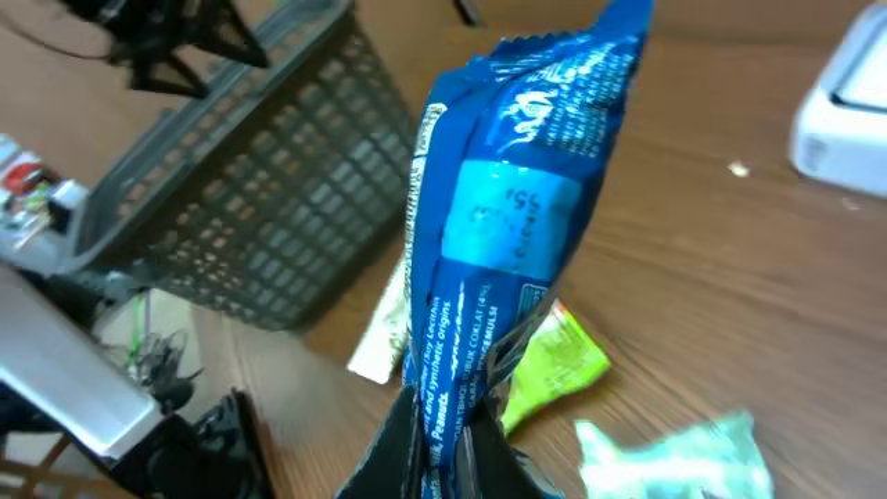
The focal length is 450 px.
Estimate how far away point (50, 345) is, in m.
0.371
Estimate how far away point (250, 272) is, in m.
0.537
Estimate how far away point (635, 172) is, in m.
0.496
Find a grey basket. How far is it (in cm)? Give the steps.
Location: (244, 207)
Edges: (168, 290), (381, 66)
Apparent size = √((381 − 168)² + (290 − 66)²) = 309 px
Physical size ≈ 35.0 cm
Distance from the camera = focal length × physical size ÷ apparent size = 450 × 35.0 ÷ 309 = 51.0 cm
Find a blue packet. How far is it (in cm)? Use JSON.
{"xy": [521, 118], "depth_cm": 6.9}
